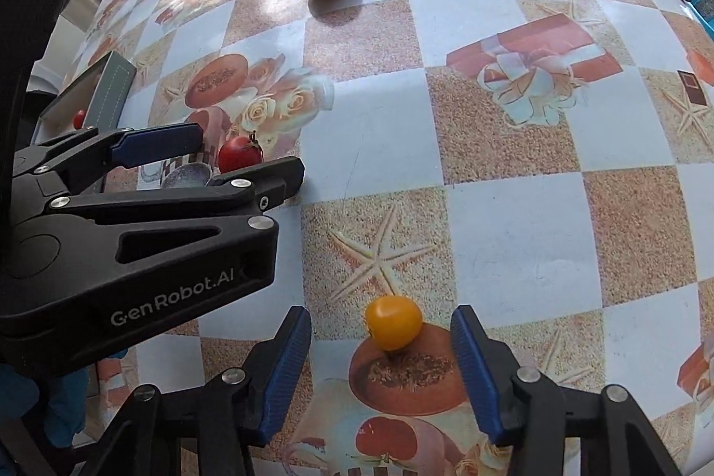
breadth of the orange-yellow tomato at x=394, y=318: 2.1 centimeters.
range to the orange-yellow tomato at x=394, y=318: 11.3 centimeters.
